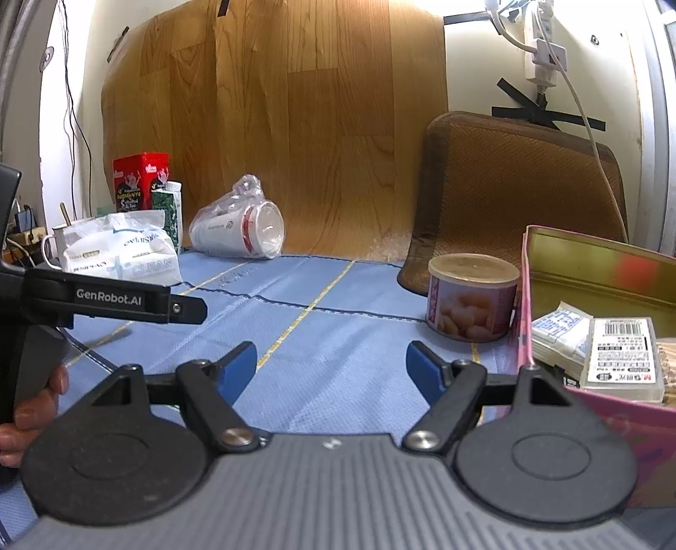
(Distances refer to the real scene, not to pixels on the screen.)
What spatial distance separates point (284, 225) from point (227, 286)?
0.21m

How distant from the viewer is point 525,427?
5.3cm

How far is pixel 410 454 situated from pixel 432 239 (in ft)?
1.45

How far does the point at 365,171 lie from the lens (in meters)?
0.49

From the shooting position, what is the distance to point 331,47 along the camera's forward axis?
42.8 cm

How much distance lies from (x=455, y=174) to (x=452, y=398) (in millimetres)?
428

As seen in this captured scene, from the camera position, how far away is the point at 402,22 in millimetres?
383

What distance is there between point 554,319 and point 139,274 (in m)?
0.43

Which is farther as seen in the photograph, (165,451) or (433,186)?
(433,186)

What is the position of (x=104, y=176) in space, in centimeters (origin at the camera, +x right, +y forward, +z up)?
(-57.4, 62.7, 24.5)

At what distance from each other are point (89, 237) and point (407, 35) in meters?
0.55

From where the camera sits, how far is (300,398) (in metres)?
0.19

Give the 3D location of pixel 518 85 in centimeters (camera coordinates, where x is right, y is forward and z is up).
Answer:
(30.4, 37.7, 30.2)

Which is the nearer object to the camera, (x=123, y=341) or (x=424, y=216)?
(x=123, y=341)

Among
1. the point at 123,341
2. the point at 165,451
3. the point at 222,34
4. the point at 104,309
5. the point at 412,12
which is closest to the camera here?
the point at 165,451

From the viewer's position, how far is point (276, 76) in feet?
1.53

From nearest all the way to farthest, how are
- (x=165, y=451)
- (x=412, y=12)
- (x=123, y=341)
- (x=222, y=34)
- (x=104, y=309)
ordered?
(x=165, y=451)
(x=104, y=309)
(x=123, y=341)
(x=412, y=12)
(x=222, y=34)

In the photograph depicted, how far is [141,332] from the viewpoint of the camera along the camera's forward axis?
0.26 metres

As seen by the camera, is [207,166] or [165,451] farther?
[207,166]

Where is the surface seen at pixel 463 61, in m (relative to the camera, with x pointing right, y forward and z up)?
(0.214, 0.390, 0.338)

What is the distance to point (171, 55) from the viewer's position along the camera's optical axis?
0.48 metres

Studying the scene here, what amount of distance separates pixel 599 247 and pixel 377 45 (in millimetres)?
438

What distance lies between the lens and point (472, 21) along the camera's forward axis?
35.7 cm
